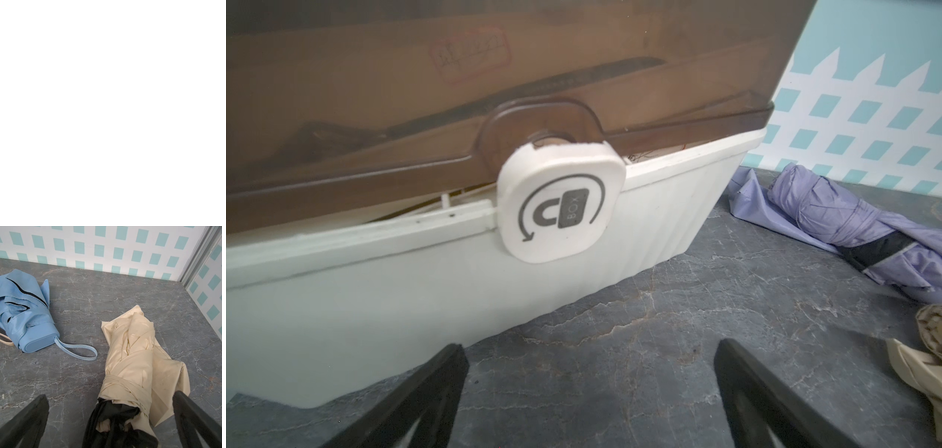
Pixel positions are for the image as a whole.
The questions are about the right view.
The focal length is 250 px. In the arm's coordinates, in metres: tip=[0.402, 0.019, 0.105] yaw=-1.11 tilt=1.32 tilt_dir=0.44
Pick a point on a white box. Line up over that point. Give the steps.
White box: at (419, 291)
Spot straight below the gripper: (572, 421)
Gap right in the picture ≈ -0.073 m
Gap up in the picture ≈ 0.023 m
Picture right, in the arm's axes = (cos(yaw), sin(yaw)) = (cos(-1.11), sin(-1.11)) = (0.445, -0.896)
Picture up, in the arm's axes = (-sin(yaw), cos(yaw)) = (0.896, 0.445)
Move = gap right × picture right + gap up × picture up = -0.073 × (0.445, -0.896) + 0.023 × (0.896, 0.445) = (-0.012, 0.076) m
New position = tip + move = (0.402, 0.019) + (-0.012, 0.076) = (0.390, 0.095) m
Length of the move = √((-0.012)² + 0.076²) = 0.077 m
Lined up before the move (within 0.02 m)? 0.077 ≥ 0.02, so no
